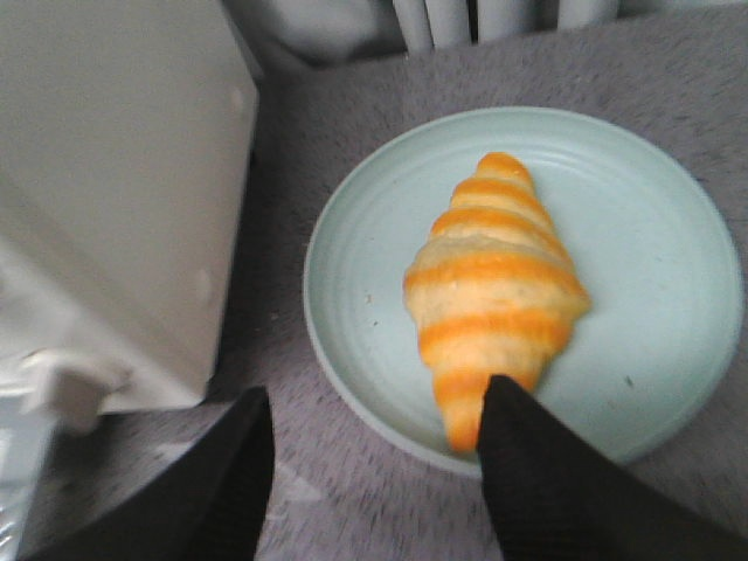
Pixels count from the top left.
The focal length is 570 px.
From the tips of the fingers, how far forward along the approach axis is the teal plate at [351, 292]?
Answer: approx. 0.182 m
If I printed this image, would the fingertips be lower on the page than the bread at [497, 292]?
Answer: yes
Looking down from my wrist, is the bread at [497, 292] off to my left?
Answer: no
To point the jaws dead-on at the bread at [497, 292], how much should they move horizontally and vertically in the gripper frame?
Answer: right by 0.053 m / down by 0.027 m
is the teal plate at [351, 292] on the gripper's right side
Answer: no
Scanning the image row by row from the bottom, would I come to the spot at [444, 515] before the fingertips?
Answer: yes
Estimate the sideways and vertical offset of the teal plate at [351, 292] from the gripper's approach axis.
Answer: left by 0.013 m / down by 0.048 m
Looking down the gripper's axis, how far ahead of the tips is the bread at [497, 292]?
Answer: approx. 0.130 m
